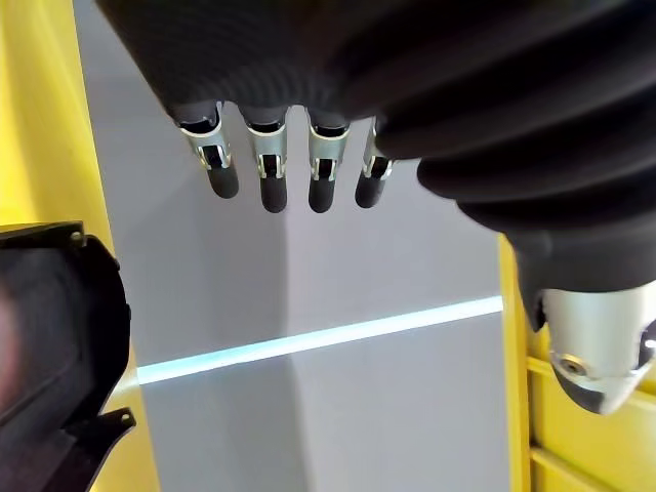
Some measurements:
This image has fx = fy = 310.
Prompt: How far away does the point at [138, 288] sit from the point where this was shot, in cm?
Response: 57.4 centimetres

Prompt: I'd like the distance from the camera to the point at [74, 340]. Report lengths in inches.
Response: 8.1 inches

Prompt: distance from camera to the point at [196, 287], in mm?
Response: 608 millimetres

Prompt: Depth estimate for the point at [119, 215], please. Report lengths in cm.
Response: 56.3 centimetres

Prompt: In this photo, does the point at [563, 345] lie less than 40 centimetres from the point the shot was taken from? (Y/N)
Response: Y

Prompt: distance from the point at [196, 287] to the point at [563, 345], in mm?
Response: 589 millimetres

